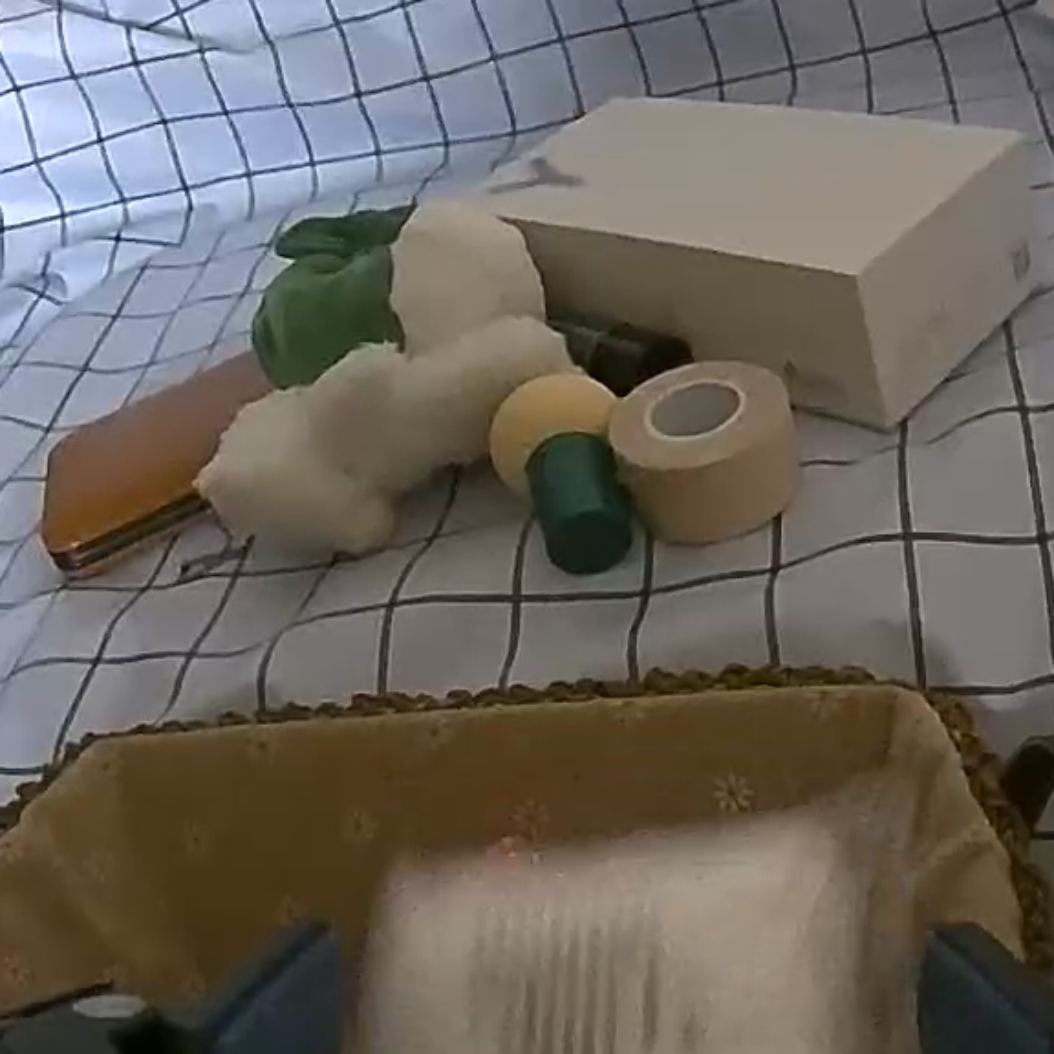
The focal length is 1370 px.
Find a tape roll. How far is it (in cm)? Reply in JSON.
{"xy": [710, 434], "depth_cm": 34.1}
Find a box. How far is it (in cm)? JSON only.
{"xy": [842, 253], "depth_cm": 34.8}
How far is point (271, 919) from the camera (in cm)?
34.3
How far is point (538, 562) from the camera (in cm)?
35.8
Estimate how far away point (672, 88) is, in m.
0.613
